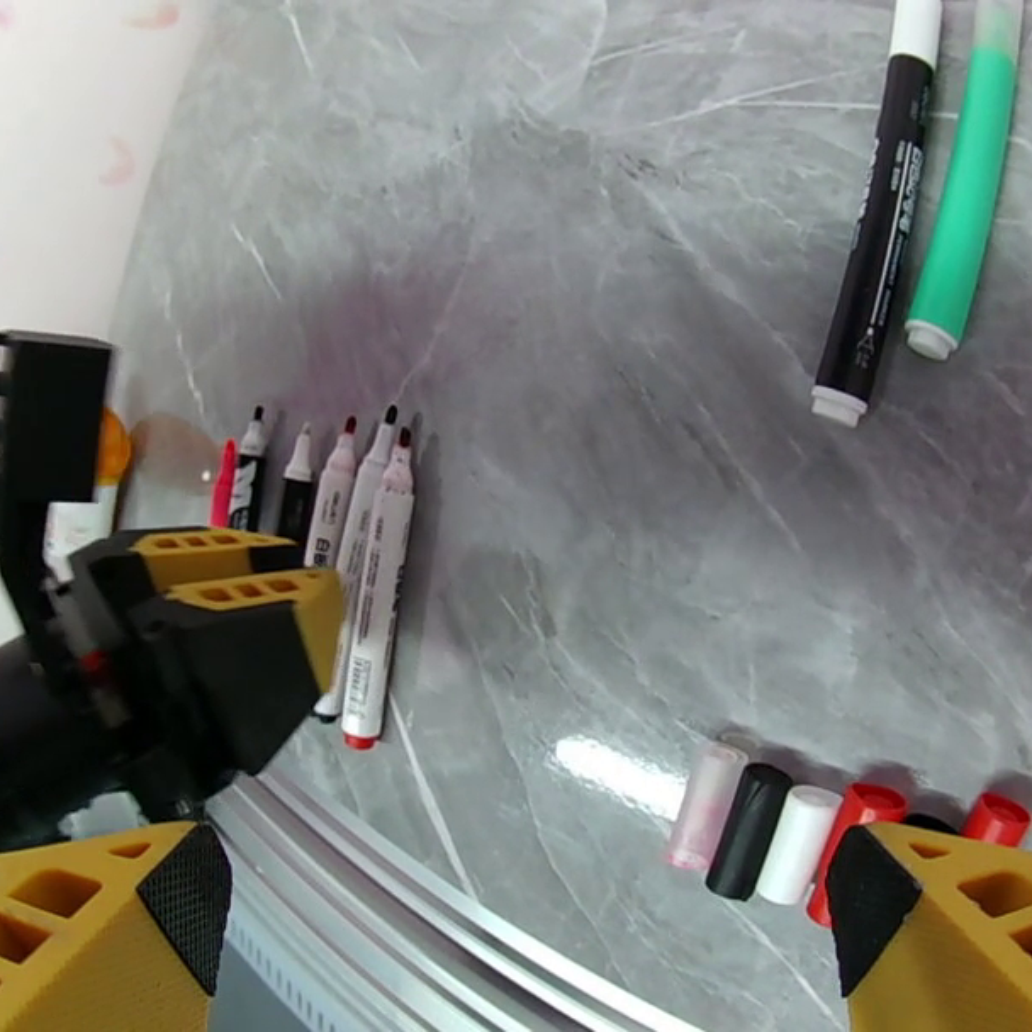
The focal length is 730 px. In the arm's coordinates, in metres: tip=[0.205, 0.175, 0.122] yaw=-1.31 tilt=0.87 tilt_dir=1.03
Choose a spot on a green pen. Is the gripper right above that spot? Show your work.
Green pen: pixel (964, 170)
Spot straight below the gripper: (808, 735)
Offset right in the picture: about 0.063 m
Offset up in the picture: about 0.144 m
Picture right, in the arm's axes = (cos(yaw), sin(yaw)) = (cos(-1.31), sin(-1.31)) = (0.258, -0.966)
Picture up, in the arm's axes = (-sin(yaw), cos(yaw)) = (0.966, 0.258)
Move = offset right * picture right + offset up * picture up = 0.063 * (0.258, -0.966) + 0.144 * (0.966, 0.258) = (0.155, -0.024) m
New position = tip + move = (0.205, 0.175) + (0.155, -0.024) = (0.360, 0.151) m
Length of the move = sqrt(0.155^2 + (-0.024)^2) = 0.157 m
Lined up (within 0.02 m)? 0.157 >= 0.02, so no
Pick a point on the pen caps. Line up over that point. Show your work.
Pen caps: pixel (785, 834)
Spot straight below the gripper: (808, 735)
Offset right in the picture: about -0.002 m
Offset up in the picture: about -0.025 m
Picture right, in the arm's axes = (cos(yaw), sin(yaw)) = (cos(-1.31), sin(-1.31)) = (0.258, -0.966)
Picture up, in the arm's axes = (-sin(yaw), cos(yaw)) = (0.966, 0.258)
Move = offset right * picture right + offset up * picture up = -0.002 * (0.258, -0.966) + (-0.025) * (0.966, 0.258) = (-0.025, -0.005) m
New position = tip + move = (0.205, 0.175) + (-0.025, -0.005) = (0.180, 0.170) m
Length of the move = sqrt((-0.025)^2 + (-0.005)^2) = 0.025 m
Lined up to begin with (within 0.02 m)? 0.025 >= 0.02, so no
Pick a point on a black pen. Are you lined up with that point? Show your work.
Black pen: pixel (880, 221)
Spot straight below the gripper: (808, 735)
Offset right in the picture: about 0.035 m
Offset up in the picture: about 0.132 m
Picture right, in the arm's axes = (cos(yaw), sin(yaw)) = (cos(-1.31), sin(-1.31)) = (0.258, -0.966)
Picture up, in the arm's axes = (-sin(yaw), cos(yaw)) = (0.966, 0.258)
Move = offset right * picture right + offset up * picture up = 0.035 * (0.258, -0.966) + 0.132 * (0.966, 0.258) = (0.137, 0.000) m
New position = tip + move = (0.205, 0.175) + (0.137, 0.000) = (0.342, 0.175) m
Length of the move = sqrt(0.137^2 + 0.000^2) = 0.137 m
Lined up (within 0.02 m)? 0.137 >= 0.02, so no
